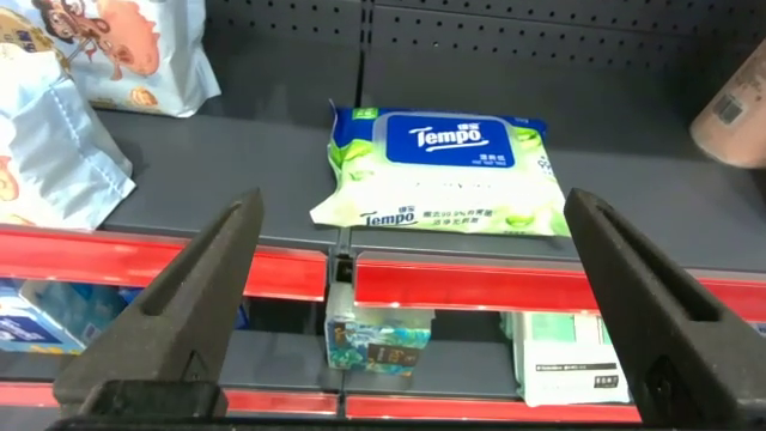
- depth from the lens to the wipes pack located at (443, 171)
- 29.0 centimeters
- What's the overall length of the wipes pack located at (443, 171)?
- 17.3 centimeters
